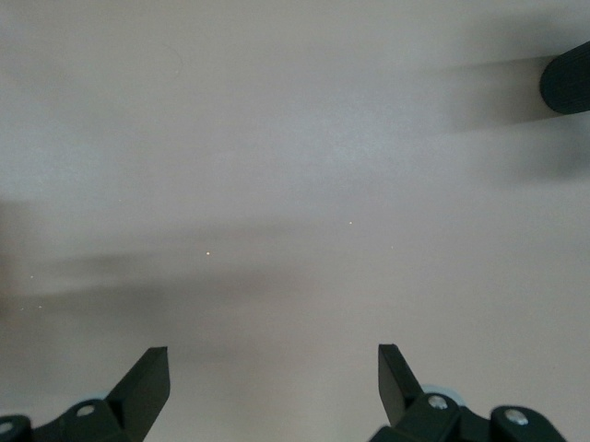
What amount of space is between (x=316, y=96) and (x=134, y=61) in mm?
299

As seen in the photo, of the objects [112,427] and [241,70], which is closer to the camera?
[112,427]

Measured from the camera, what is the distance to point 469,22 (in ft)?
1.833

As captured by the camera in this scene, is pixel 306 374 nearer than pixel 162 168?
No

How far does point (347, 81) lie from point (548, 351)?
1.923 feet

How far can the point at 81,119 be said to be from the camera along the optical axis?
582 millimetres

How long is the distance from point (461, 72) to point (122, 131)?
560 mm

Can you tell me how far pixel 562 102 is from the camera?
1.779ft

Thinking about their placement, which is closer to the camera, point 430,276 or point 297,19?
point 297,19

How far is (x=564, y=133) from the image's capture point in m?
0.579

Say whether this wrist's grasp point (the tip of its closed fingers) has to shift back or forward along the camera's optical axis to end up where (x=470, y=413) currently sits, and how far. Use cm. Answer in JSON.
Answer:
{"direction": "back", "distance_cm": 5.7}

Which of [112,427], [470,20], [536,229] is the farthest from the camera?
[536,229]

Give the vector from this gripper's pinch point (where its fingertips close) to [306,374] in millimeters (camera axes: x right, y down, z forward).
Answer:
(27, 211, 470)

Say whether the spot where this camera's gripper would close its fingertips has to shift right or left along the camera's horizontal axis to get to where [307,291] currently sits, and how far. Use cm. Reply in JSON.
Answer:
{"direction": "right", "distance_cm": 2.8}

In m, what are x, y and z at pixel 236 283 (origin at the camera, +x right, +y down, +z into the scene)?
(-0.105, 0.105, 0.614)

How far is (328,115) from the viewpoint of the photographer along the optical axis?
1.898 feet

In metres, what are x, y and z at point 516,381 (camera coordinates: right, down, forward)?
(0.393, 0.286, 0.633)

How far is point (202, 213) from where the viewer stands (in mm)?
600

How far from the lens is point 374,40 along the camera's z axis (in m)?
0.564

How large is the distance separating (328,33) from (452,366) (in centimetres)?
60.4

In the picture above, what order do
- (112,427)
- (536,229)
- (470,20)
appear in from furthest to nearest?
(536,229), (470,20), (112,427)

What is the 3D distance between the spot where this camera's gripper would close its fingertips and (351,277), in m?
0.461

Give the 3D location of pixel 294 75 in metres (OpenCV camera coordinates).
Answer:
(-0.004, -0.236, 0.571)

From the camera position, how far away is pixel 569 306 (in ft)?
2.016

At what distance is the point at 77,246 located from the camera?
1.995ft

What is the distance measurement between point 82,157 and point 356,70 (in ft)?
1.550

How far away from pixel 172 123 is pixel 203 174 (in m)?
0.095
